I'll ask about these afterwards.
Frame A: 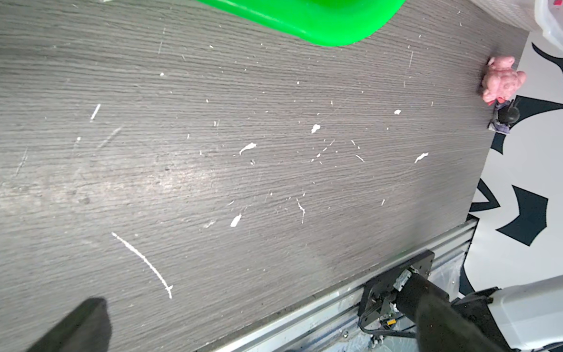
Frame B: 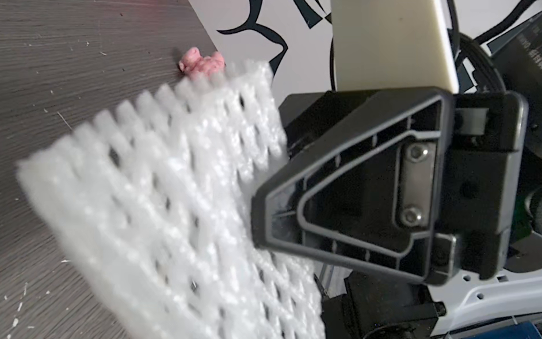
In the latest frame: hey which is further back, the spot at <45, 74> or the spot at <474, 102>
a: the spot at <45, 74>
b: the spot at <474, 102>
a
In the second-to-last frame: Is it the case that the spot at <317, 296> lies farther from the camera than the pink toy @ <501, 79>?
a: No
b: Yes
a
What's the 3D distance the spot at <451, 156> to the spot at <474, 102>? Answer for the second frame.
19 mm
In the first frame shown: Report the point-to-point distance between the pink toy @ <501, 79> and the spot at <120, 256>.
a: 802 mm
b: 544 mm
b
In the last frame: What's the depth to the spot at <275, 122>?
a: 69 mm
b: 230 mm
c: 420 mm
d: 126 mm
d
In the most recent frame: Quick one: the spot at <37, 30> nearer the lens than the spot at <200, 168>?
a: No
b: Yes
a
